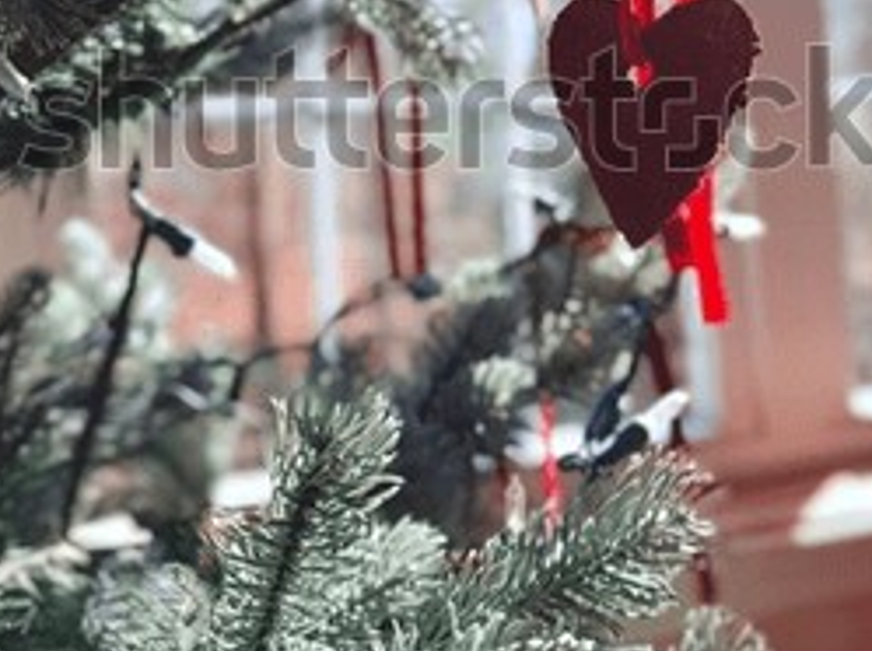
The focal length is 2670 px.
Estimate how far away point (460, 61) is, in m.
0.764
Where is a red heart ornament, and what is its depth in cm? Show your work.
Position in the image: (653, 113)
Edge pixels: (618, 229), (684, 1)
Apparent size = √((684 − 618)² + (229 − 1)²) = 237 px
True size ≈ 5.6 cm
Distance = focal length × true size / apparent size = 2670 × 5.6 / 237 = 63.1 cm
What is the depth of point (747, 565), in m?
0.922
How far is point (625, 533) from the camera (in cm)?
59.0
